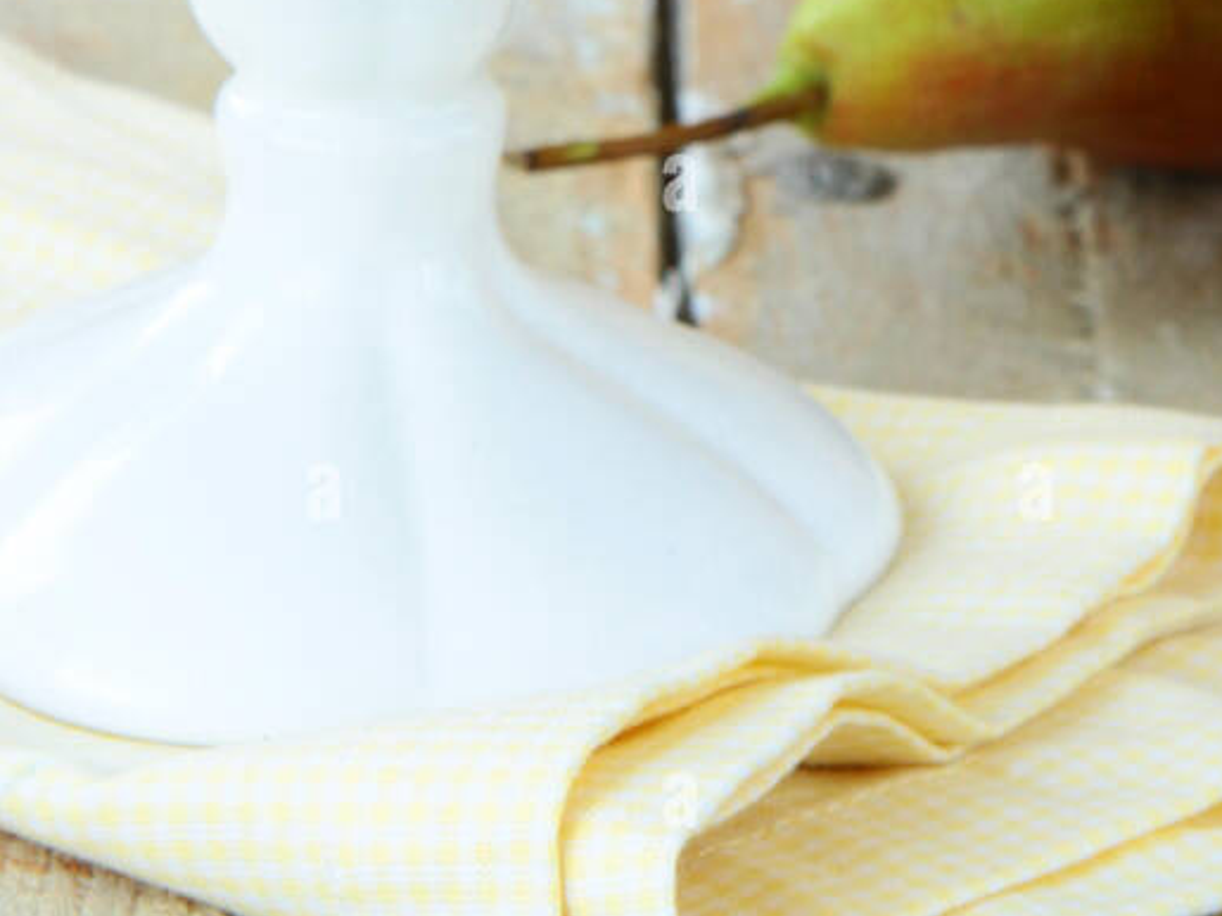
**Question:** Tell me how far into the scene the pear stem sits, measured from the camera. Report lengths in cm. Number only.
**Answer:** 67.9

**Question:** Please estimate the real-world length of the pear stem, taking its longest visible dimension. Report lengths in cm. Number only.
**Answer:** 3.7

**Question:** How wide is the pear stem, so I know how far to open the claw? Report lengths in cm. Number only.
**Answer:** 0.5

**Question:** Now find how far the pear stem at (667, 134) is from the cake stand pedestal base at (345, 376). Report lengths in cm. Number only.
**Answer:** 8.6

